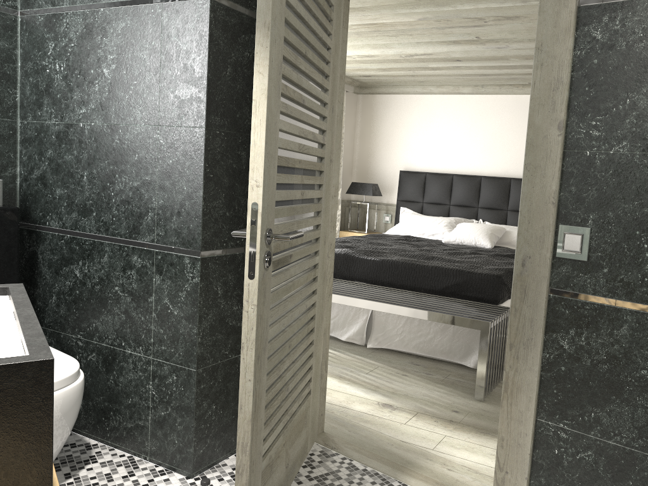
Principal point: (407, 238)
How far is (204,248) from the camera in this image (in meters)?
2.50

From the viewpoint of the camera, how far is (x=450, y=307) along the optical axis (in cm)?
410

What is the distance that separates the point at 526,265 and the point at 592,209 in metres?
0.35

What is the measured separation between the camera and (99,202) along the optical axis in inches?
108

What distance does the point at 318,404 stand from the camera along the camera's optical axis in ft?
10.0

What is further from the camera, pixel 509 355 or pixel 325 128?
pixel 325 128

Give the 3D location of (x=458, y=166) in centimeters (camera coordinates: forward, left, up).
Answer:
(751, -70, 98)

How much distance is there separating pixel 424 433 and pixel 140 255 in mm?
1840

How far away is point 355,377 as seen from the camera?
13.4ft

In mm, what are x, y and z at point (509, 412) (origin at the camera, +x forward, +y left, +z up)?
(2334, -431, -732)

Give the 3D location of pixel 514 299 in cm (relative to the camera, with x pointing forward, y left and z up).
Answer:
(230, -45, -25)

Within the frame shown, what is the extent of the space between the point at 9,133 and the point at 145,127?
98 cm

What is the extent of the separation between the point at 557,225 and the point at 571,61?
25.1 inches

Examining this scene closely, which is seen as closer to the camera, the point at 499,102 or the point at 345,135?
the point at 499,102

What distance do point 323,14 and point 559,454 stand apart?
218 centimetres

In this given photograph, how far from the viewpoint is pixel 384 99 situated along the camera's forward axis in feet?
26.0

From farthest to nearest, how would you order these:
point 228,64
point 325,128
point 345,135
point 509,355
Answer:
1. point 345,135
2. point 325,128
3. point 228,64
4. point 509,355

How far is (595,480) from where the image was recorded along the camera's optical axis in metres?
2.15

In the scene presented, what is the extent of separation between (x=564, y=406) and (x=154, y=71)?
2.32m

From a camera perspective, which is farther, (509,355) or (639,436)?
(509,355)

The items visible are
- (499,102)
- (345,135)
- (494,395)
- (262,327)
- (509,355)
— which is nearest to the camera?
(262,327)

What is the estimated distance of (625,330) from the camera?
6.78 feet

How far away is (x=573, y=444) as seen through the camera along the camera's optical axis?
2.20 meters
